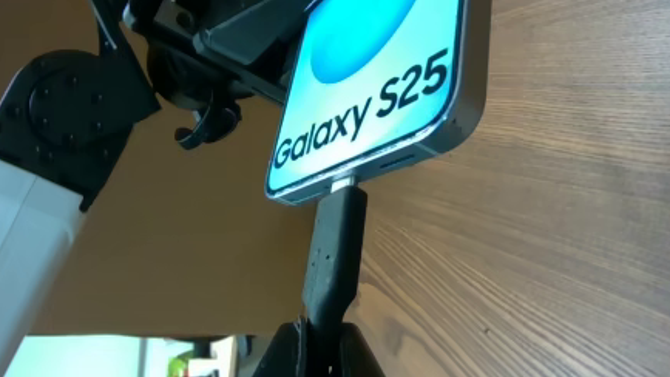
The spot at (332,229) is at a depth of 10 cm.
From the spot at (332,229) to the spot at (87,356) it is 294 cm.
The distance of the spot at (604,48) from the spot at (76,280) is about 77 cm.
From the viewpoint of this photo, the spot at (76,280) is 78 cm away.
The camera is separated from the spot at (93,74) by 24 cm.
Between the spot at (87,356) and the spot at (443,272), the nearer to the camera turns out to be the spot at (443,272).
